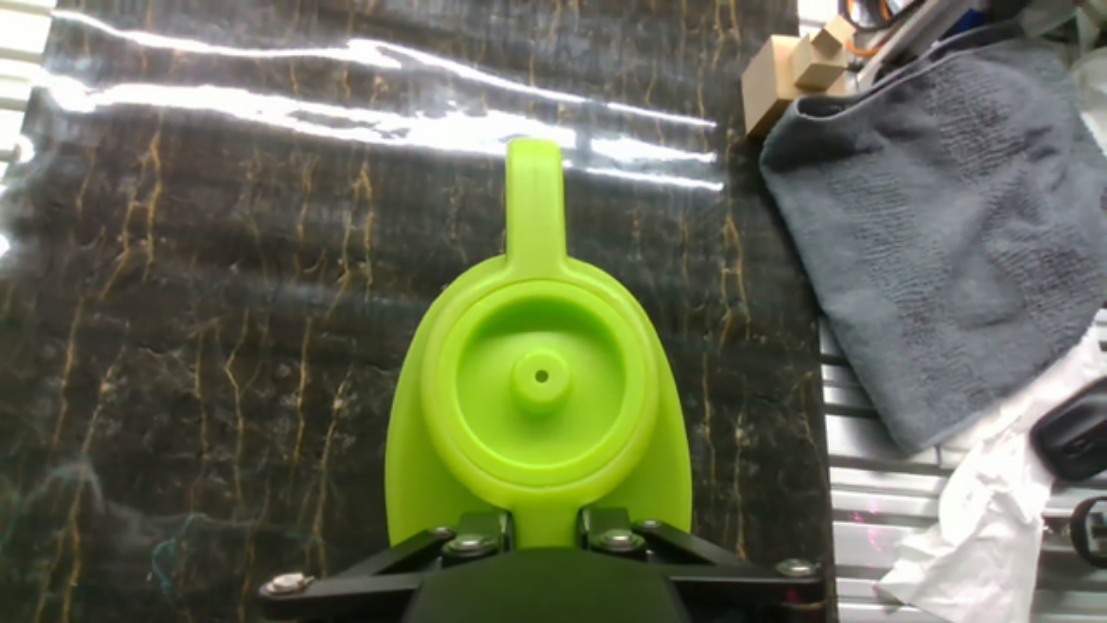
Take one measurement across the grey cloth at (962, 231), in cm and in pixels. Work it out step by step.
Actual size: about 27.6 cm
Edges: (893, 75), (1029, 381)
Size in the image = sqrt((1029 - 893)^2 + (381 - 75)^2) = 335 px
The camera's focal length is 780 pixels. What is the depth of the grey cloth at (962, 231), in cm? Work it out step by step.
Distance from the camera = focal length * actual size / size in the image = 780 * 27.6 / 335 = 64.3 cm
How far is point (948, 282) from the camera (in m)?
0.662
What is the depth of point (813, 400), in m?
0.624
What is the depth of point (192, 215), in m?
0.562
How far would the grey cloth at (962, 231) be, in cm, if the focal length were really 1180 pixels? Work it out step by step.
Distance from the camera = focal length * actual size / size in the image = 1180 * 27.6 / 335 = 97.2 cm
